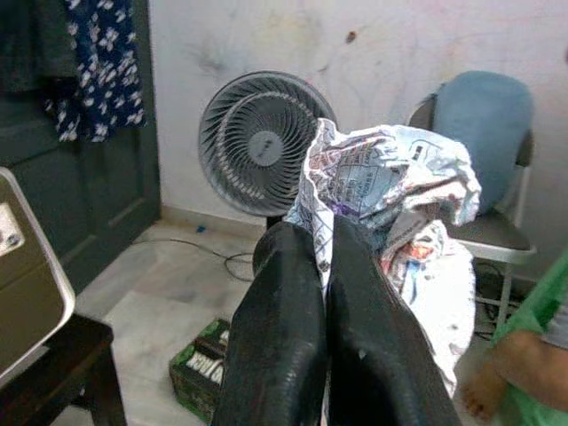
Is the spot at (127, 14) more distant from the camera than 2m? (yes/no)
No
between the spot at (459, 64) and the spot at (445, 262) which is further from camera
The spot at (459, 64)
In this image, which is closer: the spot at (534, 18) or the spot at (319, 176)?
The spot at (319, 176)
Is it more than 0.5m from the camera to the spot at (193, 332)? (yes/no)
Yes
